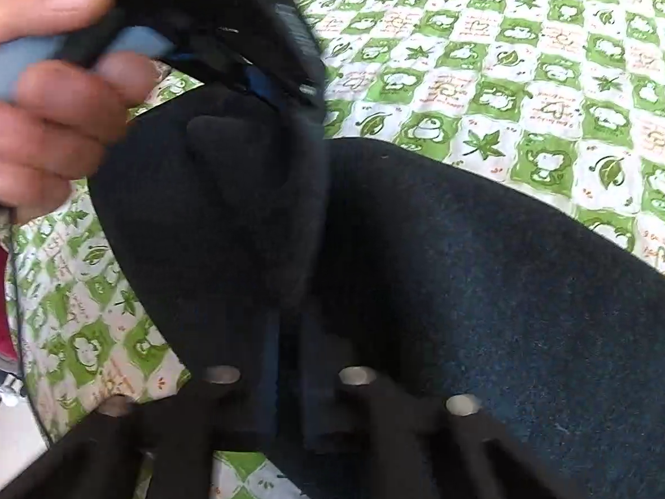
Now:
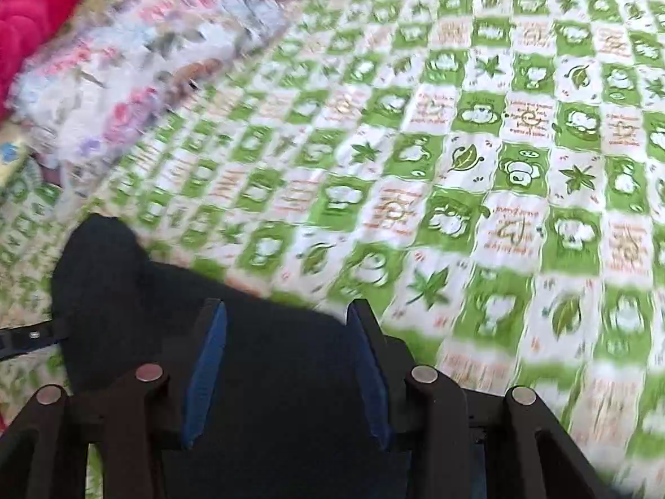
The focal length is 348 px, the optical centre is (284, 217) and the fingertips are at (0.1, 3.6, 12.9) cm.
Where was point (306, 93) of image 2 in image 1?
[363, 14]
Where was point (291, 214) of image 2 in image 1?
[349, 94]
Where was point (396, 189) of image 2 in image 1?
[447, 75]
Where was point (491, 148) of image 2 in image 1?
[531, 54]
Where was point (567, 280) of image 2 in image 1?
[607, 148]
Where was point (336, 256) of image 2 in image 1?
[393, 122]
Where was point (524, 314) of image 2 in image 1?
[572, 168]
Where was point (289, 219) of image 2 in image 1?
[348, 98]
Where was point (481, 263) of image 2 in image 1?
[528, 129]
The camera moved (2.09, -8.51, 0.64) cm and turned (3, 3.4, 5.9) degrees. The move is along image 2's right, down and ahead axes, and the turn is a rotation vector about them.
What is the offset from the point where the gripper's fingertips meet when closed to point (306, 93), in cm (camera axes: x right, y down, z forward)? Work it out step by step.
Match in image 1: (363, 14)
Lens distortion: too large to triangulate
Depth by eye ≈ 33.1 cm
Right of the camera ≈ 2.2 cm
Down from the camera ≈ -12.4 cm
From the fingertips = (right, down, depth) - fingertips = (2.2, -12.4, 33.1) - (0.1, 3.6, 12.9) = (2.1, -16.0, 20.2) cm
Is that point where the fingertips would close? no
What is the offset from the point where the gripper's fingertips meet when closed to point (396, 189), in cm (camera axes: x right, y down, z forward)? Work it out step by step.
Match in image 1: (447, 75)
Lens distortion: too large to triangulate
Depth by eye ≈ 22.7 cm
Right of the camera ≈ 7.5 cm
Down from the camera ≈ -1.9 cm
From the fingertips = (right, down, depth) - fingertips = (7.5, -1.9, 22.7) - (0.1, 3.6, 12.9) = (7.4, -5.5, 9.8) cm
Is that point where the fingertips would close? no
